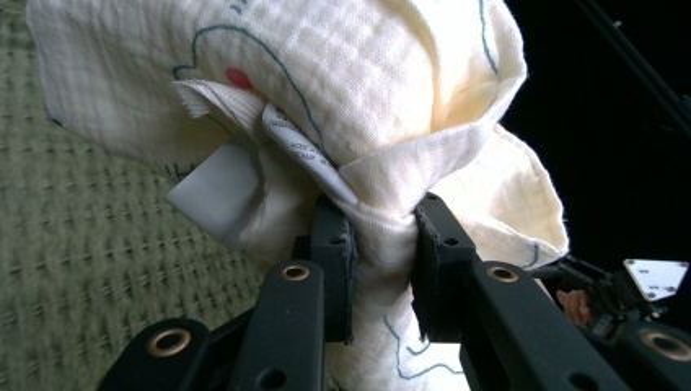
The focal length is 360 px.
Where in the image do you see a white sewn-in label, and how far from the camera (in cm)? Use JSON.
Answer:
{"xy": [214, 189], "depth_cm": 9.6}

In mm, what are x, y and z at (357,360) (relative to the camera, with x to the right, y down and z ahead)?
(3, 47, 100)

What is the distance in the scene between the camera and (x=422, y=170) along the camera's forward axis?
0.09 m

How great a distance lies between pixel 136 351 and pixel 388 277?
5.7cm

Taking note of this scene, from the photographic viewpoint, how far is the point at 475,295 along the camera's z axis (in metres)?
0.07

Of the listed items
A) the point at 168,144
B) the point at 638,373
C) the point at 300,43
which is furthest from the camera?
the point at 168,144

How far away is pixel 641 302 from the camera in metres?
0.44

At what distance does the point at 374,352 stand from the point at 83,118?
0.365ft

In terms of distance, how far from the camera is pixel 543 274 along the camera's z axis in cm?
49.9

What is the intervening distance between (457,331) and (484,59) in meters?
0.07

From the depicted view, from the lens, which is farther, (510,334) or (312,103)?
(312,103)

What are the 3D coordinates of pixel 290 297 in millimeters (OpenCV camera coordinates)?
(-10, 18, 62)

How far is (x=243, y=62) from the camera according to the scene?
0.281 feet

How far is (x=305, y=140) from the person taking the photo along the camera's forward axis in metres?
0.09

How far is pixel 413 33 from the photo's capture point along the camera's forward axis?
0.08 m

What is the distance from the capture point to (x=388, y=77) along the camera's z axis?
0.08m

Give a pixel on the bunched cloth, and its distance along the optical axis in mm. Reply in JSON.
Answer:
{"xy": [359, 105], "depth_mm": 81}

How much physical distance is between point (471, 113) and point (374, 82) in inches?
1.12

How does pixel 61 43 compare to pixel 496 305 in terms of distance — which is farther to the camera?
pixel 61 43
